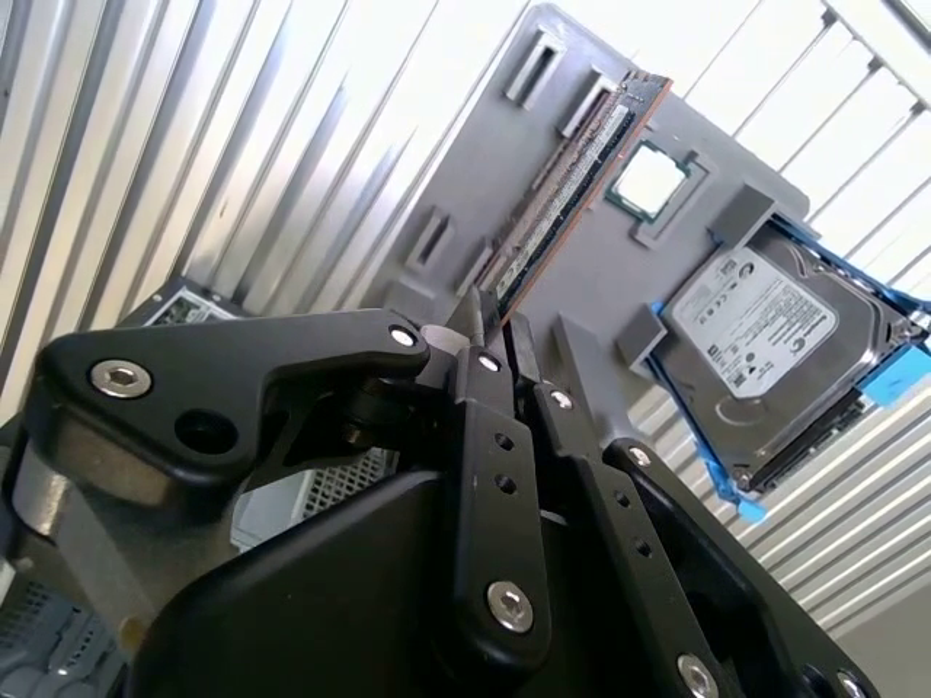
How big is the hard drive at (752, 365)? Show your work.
Actual span ≈ 10.5 cm
Edges: (690, 421), (856, 275)
Span in pixels = √((856 − 690)² + (421 − 275)²) = 221 px
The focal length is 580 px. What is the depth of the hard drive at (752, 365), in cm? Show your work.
Depth = focal length × actual span ÷ span in pixels = 580 × 10.5 ÷ 221 = 27.6 cm
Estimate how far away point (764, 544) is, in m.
0.506
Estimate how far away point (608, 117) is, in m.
0.142
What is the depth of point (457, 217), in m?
0.351
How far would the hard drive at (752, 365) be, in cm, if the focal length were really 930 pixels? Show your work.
Depth = focal length × actual span ÷ span in pixels = 930 × 10.5 ÷ 221 = 44.2 cm
